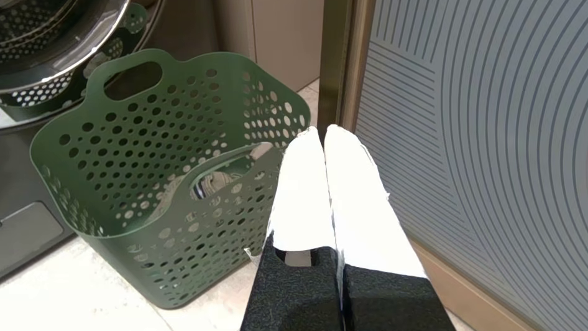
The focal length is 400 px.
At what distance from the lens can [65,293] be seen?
753mm

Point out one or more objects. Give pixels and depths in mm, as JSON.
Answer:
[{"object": "basket", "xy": [138, 180], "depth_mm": 774}]

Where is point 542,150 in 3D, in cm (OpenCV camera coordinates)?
(27.1, -1.6, 43.9)

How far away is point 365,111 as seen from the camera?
0.606 metres

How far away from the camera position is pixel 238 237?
0.677 meters

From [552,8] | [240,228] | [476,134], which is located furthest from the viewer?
[240,228]

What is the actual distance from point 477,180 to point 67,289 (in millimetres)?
740

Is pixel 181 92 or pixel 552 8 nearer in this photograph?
pixel 552 8

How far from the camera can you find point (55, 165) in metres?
0.609

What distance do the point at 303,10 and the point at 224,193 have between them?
1.840ft

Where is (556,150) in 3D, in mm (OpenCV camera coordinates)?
(279, -16, 427)

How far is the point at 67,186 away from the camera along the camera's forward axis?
0.634 meters

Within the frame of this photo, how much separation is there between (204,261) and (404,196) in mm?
341

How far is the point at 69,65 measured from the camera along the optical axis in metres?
0.600

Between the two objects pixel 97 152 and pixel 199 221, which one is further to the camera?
pixel 97 152

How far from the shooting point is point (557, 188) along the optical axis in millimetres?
454

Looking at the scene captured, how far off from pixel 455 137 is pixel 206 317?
523 millimetres

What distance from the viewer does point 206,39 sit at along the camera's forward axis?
794mm
